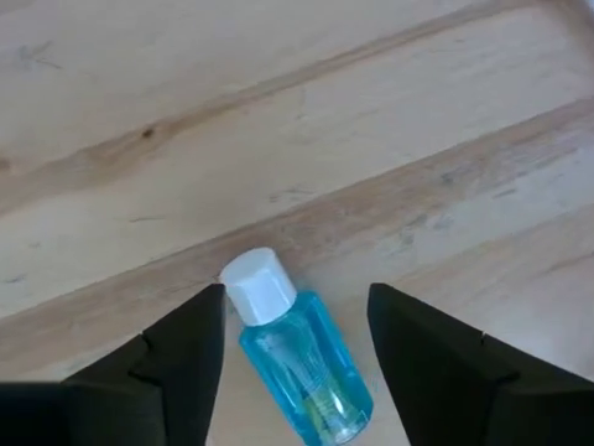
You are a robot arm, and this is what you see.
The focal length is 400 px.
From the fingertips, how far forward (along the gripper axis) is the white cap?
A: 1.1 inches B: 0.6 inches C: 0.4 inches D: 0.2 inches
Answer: A
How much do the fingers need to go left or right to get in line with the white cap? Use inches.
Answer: Left: 0.4 inches.
